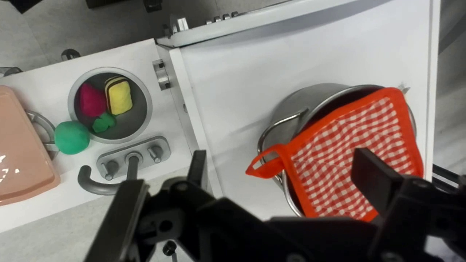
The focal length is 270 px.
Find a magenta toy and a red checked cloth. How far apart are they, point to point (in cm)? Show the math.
Magenta toy: pixel (91, 102), depth ≈ 56.0 cm
Red checked cloth: pixel (328, 164), depth ≈ 20.5 cm
Gap in the image plane ≈ 37.8 cm
Depth gap = 56.0 - 20.5 = 35.5 cm
Distance = √(gap in the image plane² + depth gap²) = √(37.8² + 35.5²) = 51.9 cm
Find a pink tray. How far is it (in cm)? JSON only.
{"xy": [21, 145], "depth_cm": 51.7}
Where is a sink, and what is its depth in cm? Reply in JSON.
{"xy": [137, 122], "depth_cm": 60.7}
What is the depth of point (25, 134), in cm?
51.3
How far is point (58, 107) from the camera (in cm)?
54.3
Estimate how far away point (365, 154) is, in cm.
14.2
